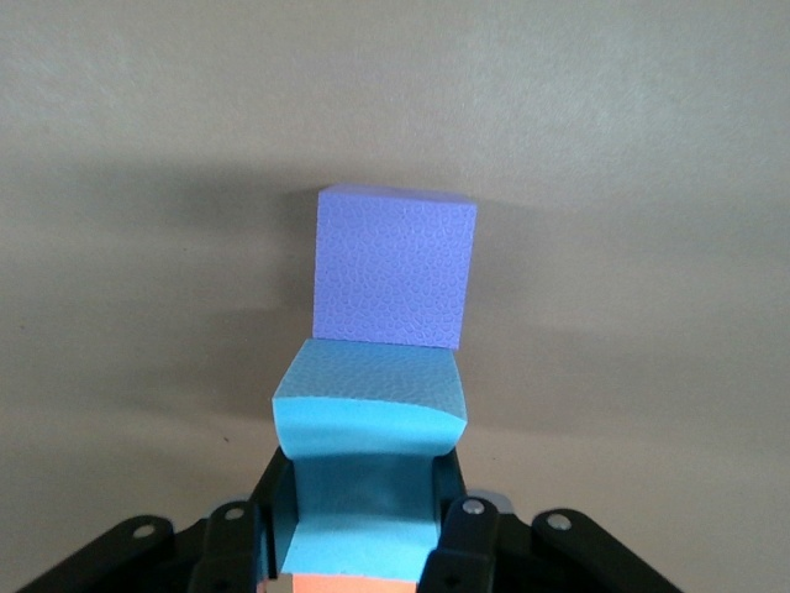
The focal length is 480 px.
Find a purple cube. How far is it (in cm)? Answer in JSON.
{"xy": [395, 262], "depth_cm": 18.0}
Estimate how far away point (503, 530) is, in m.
0.115
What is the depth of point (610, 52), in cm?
20.8
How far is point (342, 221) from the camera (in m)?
0.177
